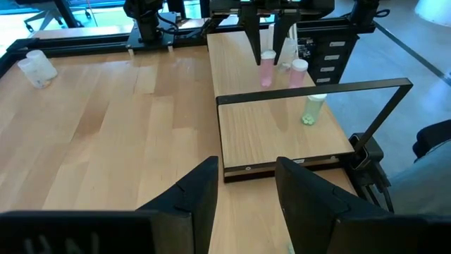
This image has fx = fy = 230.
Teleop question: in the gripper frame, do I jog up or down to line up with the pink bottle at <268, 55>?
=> It's up.
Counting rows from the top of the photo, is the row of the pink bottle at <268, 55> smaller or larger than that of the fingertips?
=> The row number is smaller for the pink bottle at <268, 55>.
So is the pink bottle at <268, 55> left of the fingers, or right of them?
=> Looks like right.
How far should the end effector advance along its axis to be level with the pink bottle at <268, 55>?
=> About 28.7cm.
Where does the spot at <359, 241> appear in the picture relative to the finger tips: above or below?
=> The spot at <359, 241> appears below the finger tips in the picture.
